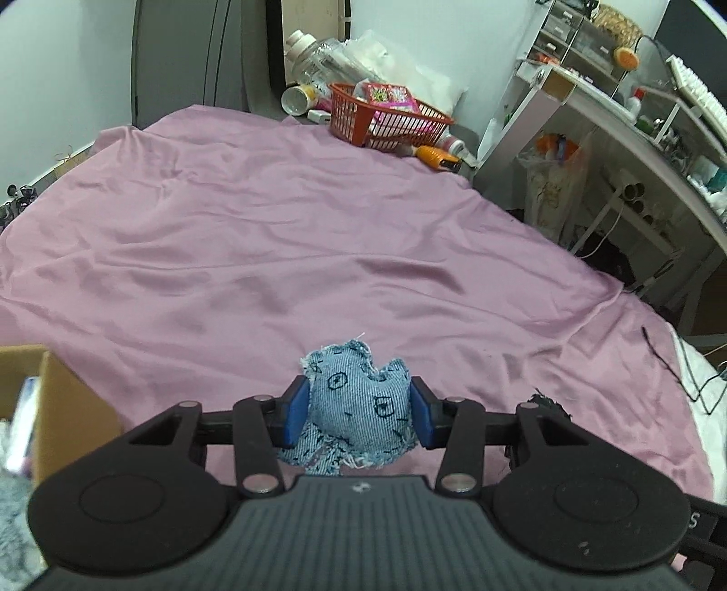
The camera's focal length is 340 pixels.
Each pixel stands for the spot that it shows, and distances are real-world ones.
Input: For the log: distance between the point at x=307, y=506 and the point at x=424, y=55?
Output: roughly 0.939 m
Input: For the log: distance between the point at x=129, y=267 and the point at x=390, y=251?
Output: roughly 0.230 m
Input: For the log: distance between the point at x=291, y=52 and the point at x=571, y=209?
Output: roughly 0.687 m
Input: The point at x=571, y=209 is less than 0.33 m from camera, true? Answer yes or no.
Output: no
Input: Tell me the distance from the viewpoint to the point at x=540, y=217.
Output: roughly 0.694 m
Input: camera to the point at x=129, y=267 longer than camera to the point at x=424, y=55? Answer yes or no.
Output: no
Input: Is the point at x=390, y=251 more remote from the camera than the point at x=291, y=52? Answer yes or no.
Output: no
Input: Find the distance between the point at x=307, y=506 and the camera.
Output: roughly 0.053 m
